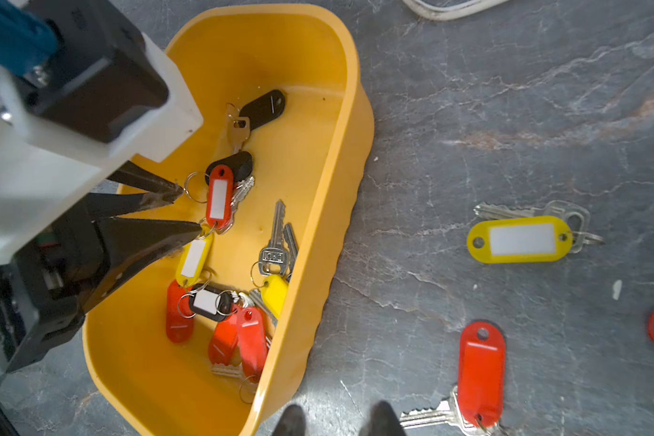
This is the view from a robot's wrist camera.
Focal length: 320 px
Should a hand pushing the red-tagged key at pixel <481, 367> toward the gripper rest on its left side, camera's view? no
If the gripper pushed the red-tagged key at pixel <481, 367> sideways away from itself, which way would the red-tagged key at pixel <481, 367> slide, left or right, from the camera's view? right
